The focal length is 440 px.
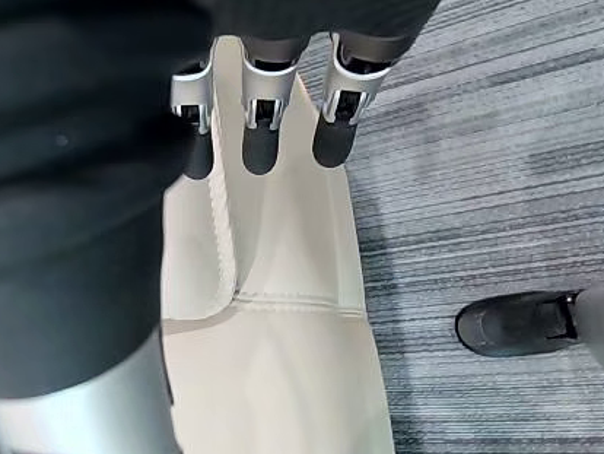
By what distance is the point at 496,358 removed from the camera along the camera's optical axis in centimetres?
58.7

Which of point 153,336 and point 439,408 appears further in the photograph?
point 439,408

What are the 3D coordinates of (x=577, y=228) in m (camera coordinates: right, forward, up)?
(0.317, 0.581, 0.000)

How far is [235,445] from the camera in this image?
25.6 cm

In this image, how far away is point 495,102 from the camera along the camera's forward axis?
2.026ft

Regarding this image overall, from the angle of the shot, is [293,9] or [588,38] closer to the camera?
[293,9]

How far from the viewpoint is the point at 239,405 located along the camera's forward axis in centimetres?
26.3

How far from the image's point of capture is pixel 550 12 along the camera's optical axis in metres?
0.611

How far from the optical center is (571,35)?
1.979 feet

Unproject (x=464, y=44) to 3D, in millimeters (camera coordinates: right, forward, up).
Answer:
(217, 634, 249)

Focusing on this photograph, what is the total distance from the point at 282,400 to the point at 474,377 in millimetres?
390

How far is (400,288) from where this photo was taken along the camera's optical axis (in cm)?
62.1

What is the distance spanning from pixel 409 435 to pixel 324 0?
621mm

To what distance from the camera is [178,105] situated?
0.144 metres

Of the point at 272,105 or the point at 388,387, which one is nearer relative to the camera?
the point at 272,105

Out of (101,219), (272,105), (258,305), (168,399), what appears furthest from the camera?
(258,305)

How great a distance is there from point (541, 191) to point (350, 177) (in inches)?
8.99

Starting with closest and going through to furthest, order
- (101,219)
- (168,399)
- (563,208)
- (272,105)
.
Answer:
(101,219) → (168,399) → (272,105) → (563,208)

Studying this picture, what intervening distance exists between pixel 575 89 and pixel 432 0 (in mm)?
607

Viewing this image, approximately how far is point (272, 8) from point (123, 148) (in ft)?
0.123

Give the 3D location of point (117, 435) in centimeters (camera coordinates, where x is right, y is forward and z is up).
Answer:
(-2.6, 6.0, -2.9)

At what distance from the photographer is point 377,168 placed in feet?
2.118

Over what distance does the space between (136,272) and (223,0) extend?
0.141ft
